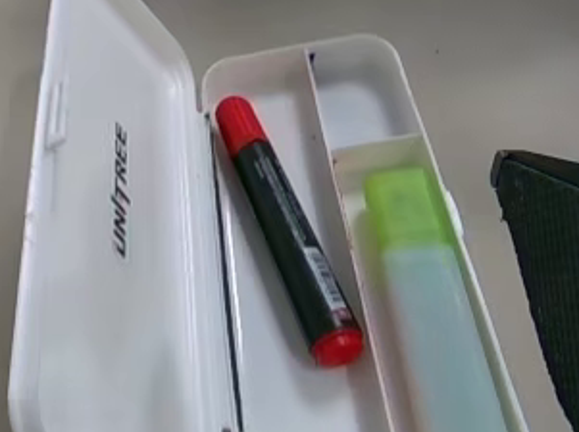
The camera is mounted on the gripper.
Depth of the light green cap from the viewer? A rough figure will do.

26 cm

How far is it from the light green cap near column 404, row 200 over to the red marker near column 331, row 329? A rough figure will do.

5 cm

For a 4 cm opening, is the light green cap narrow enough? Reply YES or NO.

YES

